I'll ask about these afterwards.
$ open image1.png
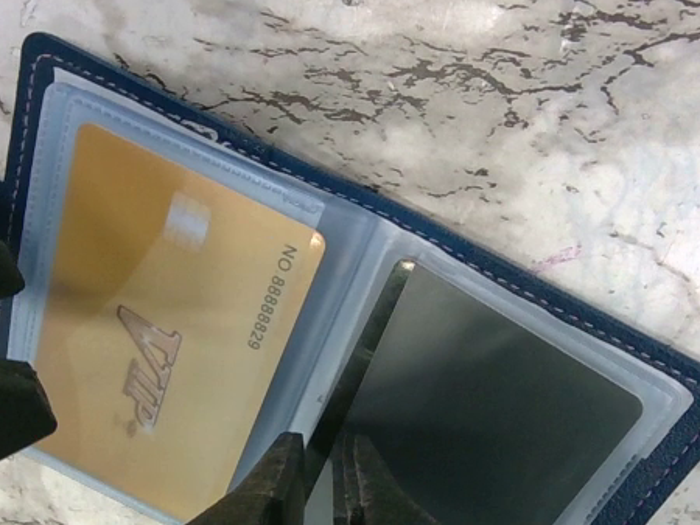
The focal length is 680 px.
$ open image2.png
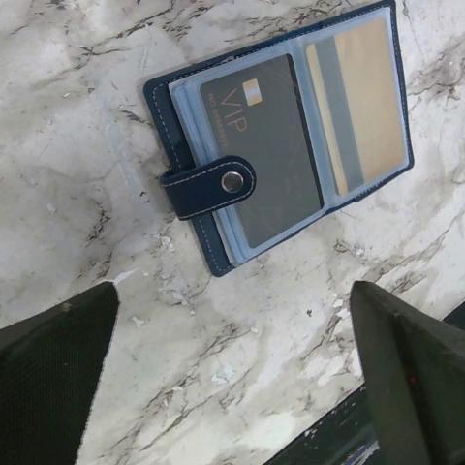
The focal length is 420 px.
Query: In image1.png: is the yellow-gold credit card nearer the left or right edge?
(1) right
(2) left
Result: (2) left
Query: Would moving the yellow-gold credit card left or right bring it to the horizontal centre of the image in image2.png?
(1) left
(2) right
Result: (1) left
